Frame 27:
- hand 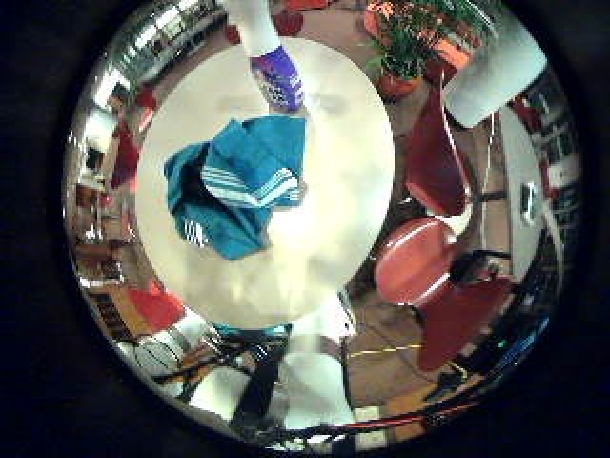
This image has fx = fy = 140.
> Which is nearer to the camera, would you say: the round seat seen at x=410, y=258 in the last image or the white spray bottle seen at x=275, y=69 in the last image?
Should be the white spray bottle.
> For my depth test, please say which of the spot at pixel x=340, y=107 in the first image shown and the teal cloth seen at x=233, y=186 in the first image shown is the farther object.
The spot at pixel x=340, y=107 in the first image shown is the farther one.
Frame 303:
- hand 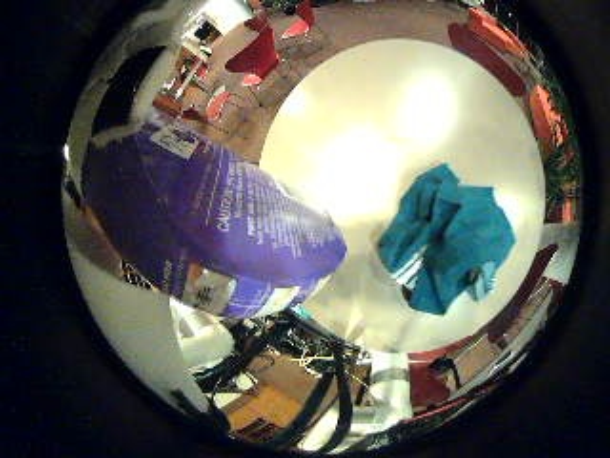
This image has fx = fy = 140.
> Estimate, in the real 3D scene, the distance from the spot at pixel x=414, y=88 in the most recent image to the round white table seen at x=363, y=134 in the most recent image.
About 205 mm, straight-line.
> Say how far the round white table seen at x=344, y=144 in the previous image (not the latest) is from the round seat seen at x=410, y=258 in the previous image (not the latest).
Straight line: 640 mm.
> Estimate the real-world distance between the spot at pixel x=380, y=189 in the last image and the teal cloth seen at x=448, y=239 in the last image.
Close to 162 mm.
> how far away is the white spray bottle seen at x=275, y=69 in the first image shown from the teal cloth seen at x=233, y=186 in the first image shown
Looks like 189 mm.
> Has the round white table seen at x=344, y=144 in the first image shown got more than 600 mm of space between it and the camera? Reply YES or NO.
NO.
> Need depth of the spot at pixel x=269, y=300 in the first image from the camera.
I'd say 232 mm.
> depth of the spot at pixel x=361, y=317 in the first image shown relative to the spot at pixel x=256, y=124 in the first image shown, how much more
Looks like 631 mm.
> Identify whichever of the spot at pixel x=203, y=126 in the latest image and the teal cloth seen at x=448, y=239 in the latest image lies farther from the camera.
It's the spot at pixel x=203, y=126 in the latest image.
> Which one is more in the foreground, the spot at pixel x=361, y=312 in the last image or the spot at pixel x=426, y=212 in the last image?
The spot at pixel x=426, y=212 in the last image is closer.
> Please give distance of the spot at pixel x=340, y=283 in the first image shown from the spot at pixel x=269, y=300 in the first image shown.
Close to 148 mm.
